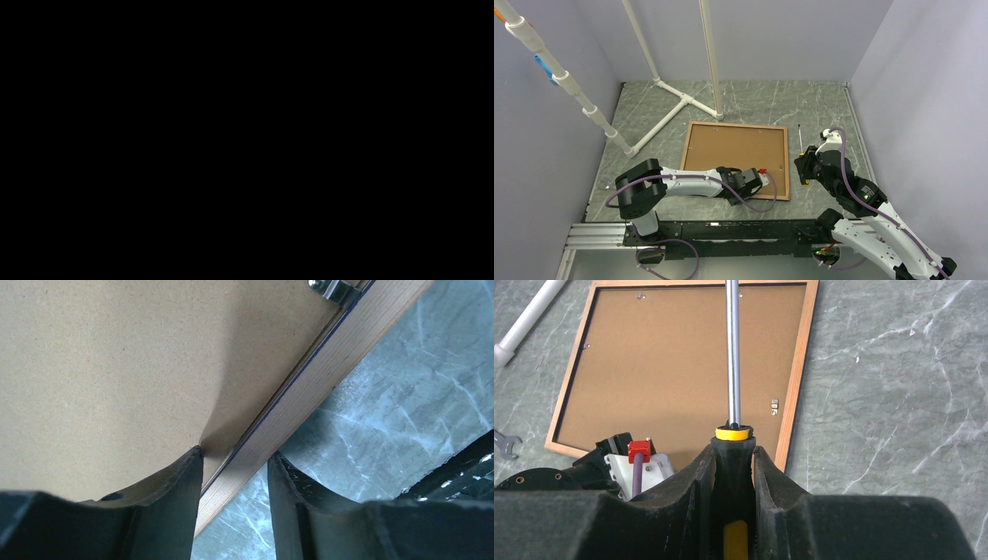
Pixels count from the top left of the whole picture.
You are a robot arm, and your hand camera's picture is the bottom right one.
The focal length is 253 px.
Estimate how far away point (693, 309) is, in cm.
42.7
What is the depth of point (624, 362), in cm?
45.0
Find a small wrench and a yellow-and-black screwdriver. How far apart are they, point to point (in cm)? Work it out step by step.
Small wrench: pixel (502, 443), depth ≈ 51.0 cm
Yellow-and-black screwdriver: pixel (732, 350), depth ≈ 11.8 cm
Difference in the image plane ≈ 49.6 cm
Depth difference = 51.0 - 11.8 = 39.2 cm
Straight-line distance = sqrt(difference in the image plane^2 + depth difference^2) = sqrt(49.6^2 + 39.2^2) = 63.2 cm
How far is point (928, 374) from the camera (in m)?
0.31
